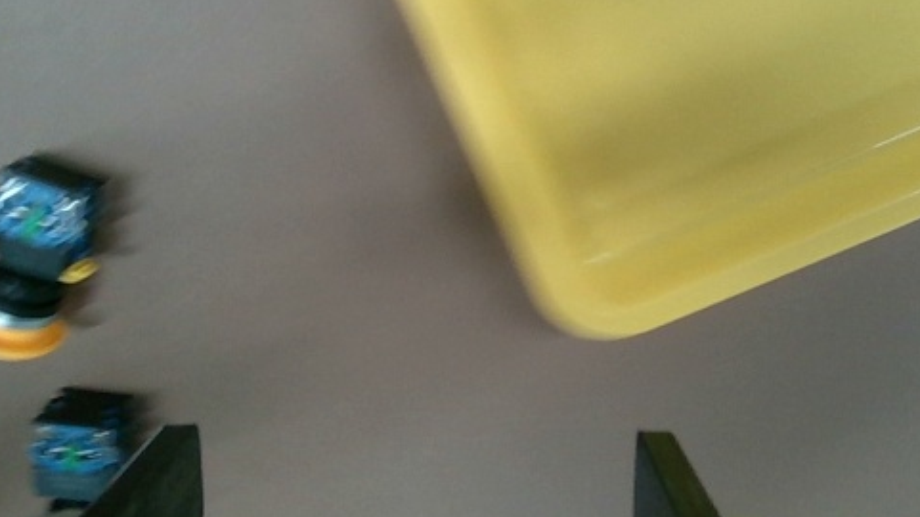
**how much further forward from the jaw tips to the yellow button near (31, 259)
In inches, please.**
Around 5.4 inches to go.

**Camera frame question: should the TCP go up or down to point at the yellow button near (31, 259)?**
In the picture, up.

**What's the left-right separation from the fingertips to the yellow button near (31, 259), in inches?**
Maybe 6.6 inches left.

